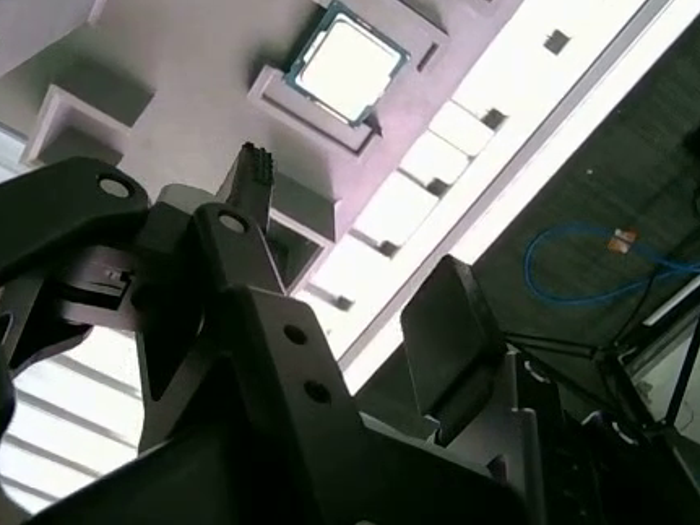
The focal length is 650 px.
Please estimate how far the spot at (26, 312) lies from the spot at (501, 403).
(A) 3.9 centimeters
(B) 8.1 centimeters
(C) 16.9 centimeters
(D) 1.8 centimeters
B
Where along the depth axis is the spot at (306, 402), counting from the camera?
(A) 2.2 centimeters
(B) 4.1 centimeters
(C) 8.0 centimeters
C
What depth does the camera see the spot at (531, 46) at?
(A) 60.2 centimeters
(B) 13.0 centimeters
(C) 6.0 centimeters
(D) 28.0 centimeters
D
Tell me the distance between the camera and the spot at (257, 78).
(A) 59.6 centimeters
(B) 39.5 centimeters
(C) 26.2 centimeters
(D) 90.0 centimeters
C
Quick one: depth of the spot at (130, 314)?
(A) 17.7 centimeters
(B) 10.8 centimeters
B
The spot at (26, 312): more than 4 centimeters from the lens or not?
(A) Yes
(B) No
A
